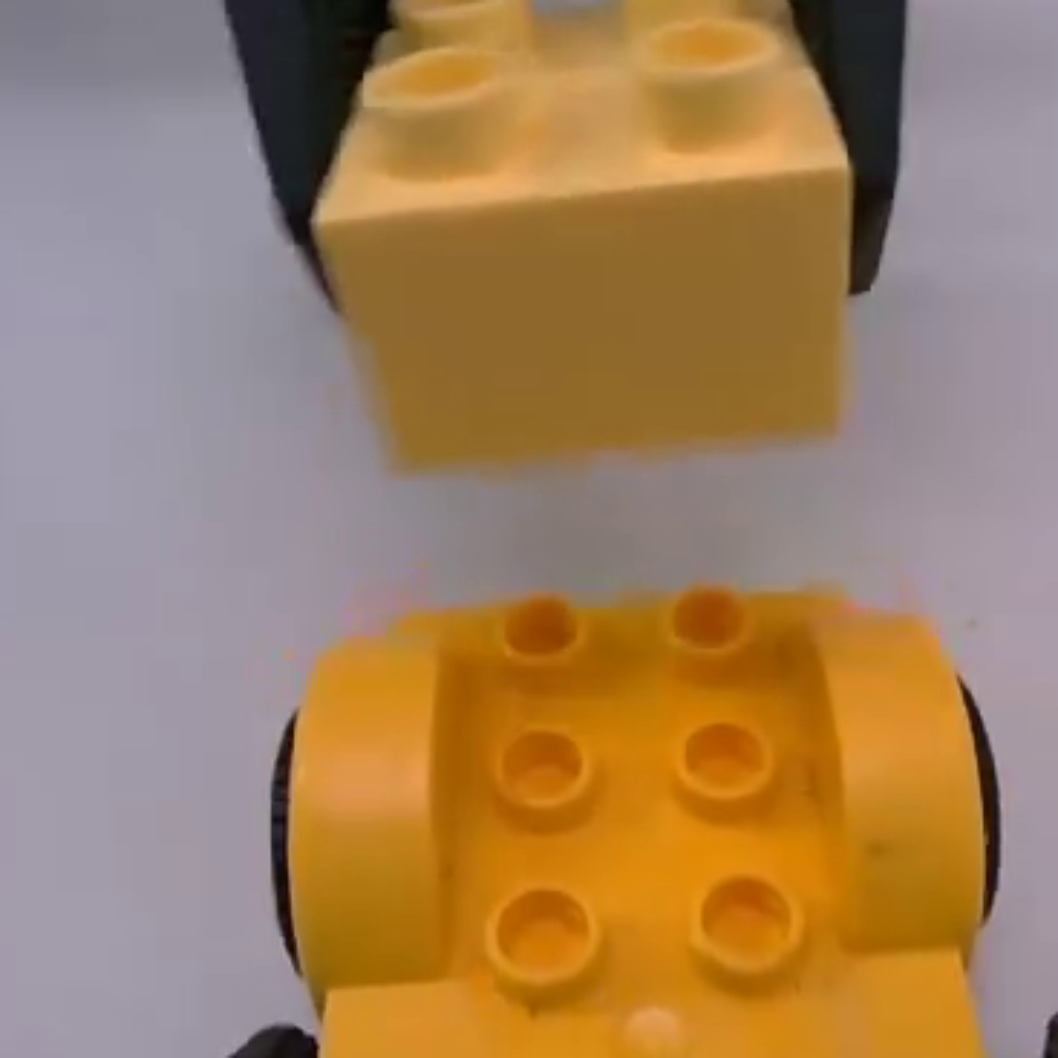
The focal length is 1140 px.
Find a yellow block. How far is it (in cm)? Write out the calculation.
Position in the image: (583, 211)
Endpoints: (315, 224), (845, 208)
Size in the image = √((845 - 315)² + (224 - 208)²) = 530 px
Real size ≈ 3.1 cm
Depth = focal length × real size / size in the image = 1140 × 3.1 / 530 = 6.7 cm
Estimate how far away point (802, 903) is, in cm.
9.1
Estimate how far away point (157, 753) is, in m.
0.132
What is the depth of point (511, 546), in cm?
15.3
